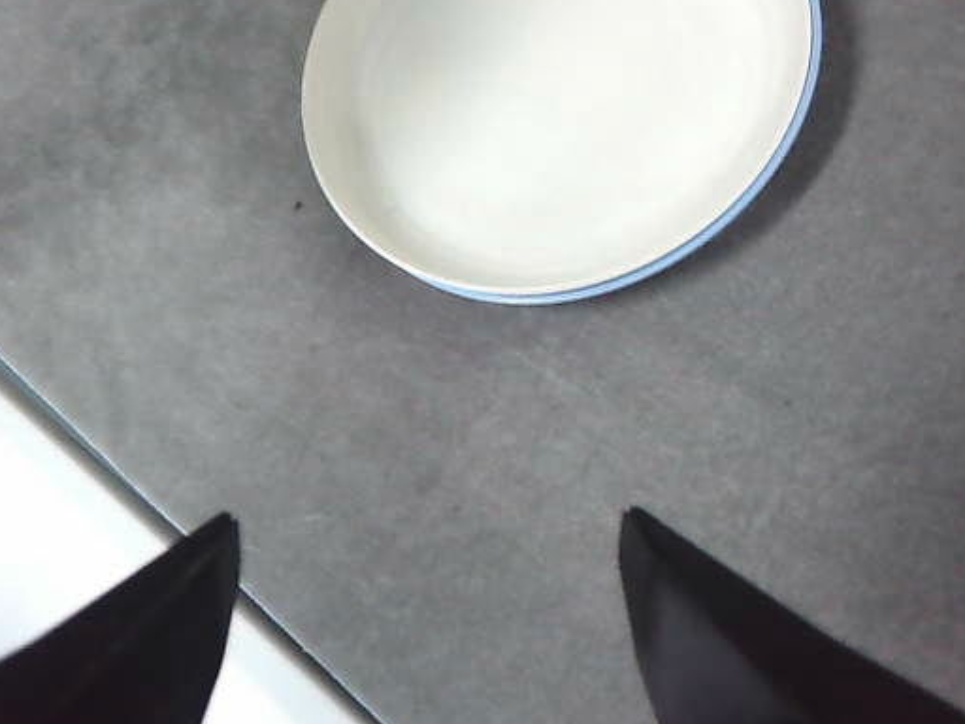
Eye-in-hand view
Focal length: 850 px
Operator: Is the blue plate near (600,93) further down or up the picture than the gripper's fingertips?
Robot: Up
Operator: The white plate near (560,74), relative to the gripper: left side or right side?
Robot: Right
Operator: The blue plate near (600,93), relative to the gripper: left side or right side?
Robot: Right
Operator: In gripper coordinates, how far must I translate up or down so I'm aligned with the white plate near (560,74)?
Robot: Up by 0.044 metres
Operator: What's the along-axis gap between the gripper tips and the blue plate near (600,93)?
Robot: 0.263 metres
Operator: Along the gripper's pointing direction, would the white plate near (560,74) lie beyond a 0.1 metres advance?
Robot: Yes
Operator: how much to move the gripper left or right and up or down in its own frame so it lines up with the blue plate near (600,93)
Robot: Right by 0.072 metres, up by 0.038 metres
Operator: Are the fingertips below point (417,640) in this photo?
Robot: No
